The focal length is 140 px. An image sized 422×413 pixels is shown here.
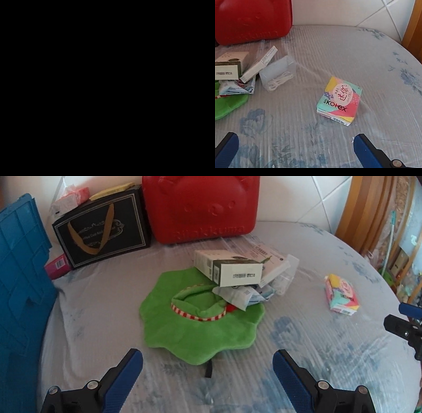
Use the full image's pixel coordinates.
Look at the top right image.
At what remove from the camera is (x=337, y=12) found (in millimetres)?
557

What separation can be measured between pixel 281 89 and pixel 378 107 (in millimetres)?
241

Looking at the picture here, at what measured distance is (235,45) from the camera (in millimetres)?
445

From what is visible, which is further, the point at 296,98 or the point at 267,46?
the point at 267,46

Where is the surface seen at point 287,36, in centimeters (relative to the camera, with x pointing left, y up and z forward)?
(11.4, 18.4, 49.5)

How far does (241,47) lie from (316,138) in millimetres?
408

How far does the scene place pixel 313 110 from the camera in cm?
29.4

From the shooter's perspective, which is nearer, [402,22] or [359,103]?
[359,103]

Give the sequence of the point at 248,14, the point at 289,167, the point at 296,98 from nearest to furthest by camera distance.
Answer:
the point at 289,167, the point at 296,98, the point at 248,14

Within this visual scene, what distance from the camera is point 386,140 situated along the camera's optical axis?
25.8 centimetres

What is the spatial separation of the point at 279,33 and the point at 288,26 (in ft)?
0.133

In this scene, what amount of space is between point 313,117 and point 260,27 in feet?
1.089

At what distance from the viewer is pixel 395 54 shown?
0.493m

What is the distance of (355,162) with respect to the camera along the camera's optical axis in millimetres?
226

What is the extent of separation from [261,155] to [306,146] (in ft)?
0.291

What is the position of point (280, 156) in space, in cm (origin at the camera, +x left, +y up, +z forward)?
(6.5, -13.4, 22.1)

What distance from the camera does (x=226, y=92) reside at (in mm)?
259

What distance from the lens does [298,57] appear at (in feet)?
1.346

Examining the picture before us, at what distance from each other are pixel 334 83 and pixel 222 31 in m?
0.409

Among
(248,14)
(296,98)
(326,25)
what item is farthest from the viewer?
(326,25)

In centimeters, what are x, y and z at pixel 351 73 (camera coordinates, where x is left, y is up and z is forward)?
(-9.4, 3.1, 38.5)

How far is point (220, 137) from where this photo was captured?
22.3 centimetres

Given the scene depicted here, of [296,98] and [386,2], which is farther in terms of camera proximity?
[386,2]
